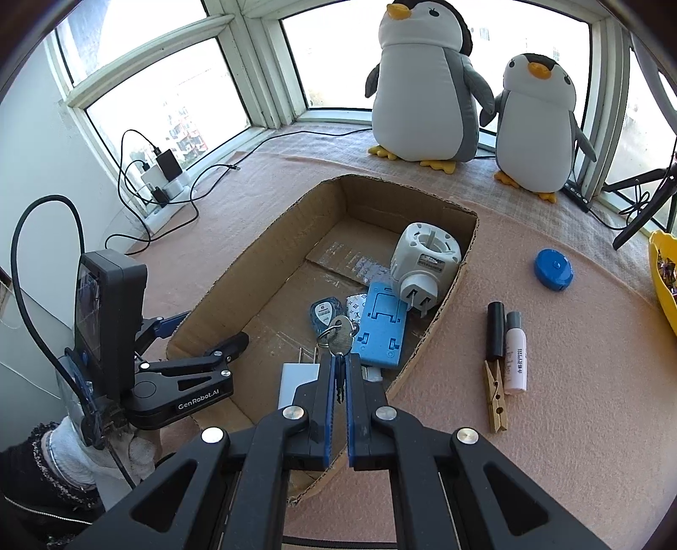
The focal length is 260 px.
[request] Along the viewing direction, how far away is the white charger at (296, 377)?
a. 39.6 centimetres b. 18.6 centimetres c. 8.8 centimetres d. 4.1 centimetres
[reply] b
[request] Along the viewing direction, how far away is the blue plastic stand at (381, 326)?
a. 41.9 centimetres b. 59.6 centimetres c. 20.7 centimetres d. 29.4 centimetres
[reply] c
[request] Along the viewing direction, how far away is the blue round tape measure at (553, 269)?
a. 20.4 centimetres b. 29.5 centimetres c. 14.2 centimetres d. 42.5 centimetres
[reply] a
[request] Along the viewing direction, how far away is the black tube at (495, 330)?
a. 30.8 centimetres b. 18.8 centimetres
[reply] b
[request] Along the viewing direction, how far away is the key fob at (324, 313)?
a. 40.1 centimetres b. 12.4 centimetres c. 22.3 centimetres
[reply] c
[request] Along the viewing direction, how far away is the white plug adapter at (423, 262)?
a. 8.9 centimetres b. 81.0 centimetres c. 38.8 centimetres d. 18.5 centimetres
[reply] d
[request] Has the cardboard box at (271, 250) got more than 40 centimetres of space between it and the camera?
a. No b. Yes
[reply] a
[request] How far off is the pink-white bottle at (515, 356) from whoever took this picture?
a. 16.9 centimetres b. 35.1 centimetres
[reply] a
